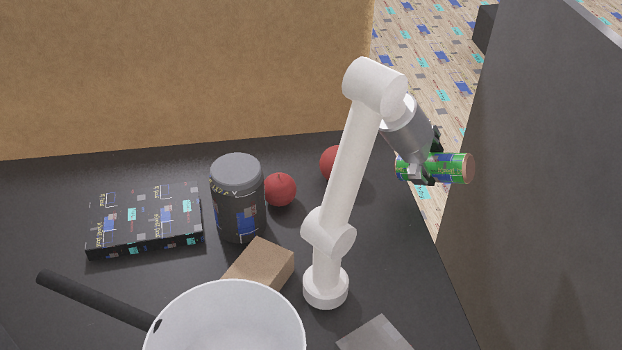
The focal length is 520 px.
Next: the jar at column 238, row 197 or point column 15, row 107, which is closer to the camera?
Of the jar at column 238, row 197 and point column 15, row 107, the shallower in depth is the jar at column 238, row 197.
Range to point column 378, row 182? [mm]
Looking through the camera, point column 378, row 182 is about 1031mm away.
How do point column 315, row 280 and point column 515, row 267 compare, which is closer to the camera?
In the depth comparison of point column 315, row 280 and point column 515, row 267, the closer one is point column 315, row 280.
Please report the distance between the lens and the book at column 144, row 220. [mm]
The book at column 144, row 220 has a depth from the camera of 911mm.
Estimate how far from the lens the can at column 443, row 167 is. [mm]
From the viewpoint of this photo, the can at column 443, row 167 is 894mm away.
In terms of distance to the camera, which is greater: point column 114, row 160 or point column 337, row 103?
As for point column 114, row 160 and point column 337, row 103, the farther away is point column 337, row 103.
